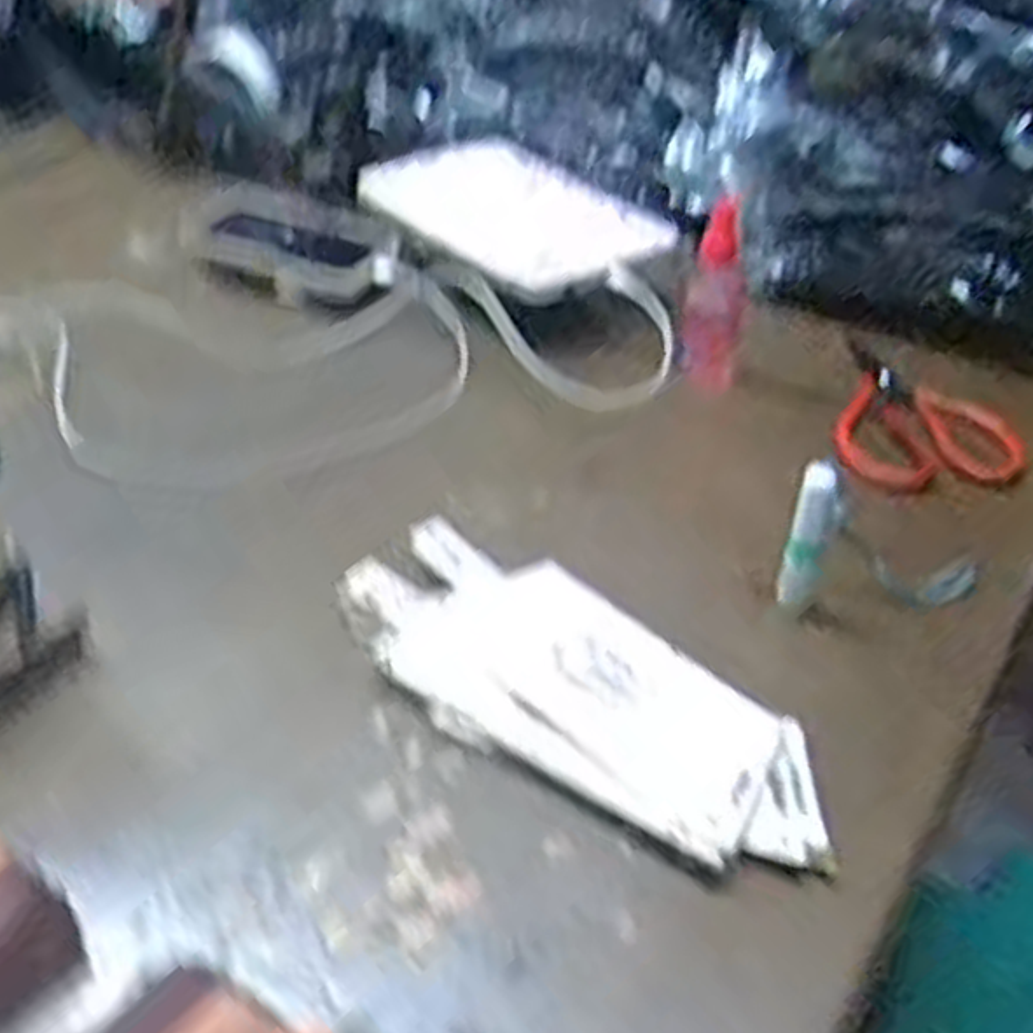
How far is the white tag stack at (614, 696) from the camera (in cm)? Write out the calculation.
Edge pixels: (359, 561), (833, 872)
Real span ≈ 26.8 cm
Span in the image = √((833 - 359)² + (872 - 561)²) = 567 px
Focal length ≈ 1310 px
Depth = focal length · real span / span in the image = 1310 · 26.8 / 567 = 61.9 cm
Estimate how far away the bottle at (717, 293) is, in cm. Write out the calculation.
Edge pixels: (732, 195), (701, 388)
Real span ≈ 12.7 cm
Span in the image = √((732 - 701)² + (388 - 195)²) = 195 px
Depth = focal length · real span / span in the image = 1310 · 12.7 / 195 = 85.3 cm
